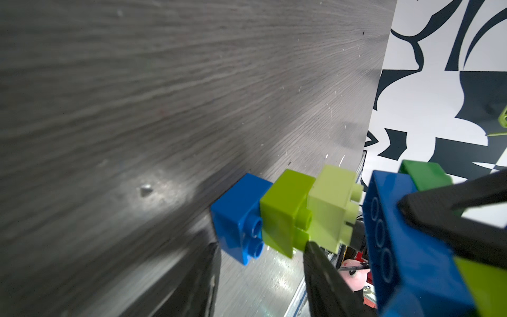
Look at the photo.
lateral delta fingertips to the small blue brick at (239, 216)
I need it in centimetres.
Left: 0.7 centimeters.

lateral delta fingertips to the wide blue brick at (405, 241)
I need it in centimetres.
Right: 5.7 centimeters.

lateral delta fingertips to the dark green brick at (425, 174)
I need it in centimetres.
Right: 8.8 centimeters.

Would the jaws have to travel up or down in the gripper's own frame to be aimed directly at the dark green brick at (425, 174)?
Up.

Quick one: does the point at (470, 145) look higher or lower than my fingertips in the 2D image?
Higher.

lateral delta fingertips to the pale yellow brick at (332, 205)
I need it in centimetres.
Right: 3.4 centimeters.

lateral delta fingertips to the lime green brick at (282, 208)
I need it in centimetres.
Right: 1.1 centimeters.

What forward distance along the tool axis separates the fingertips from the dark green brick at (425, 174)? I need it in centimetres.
1.5 centimeters.

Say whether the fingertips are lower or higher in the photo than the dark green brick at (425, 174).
Lower.

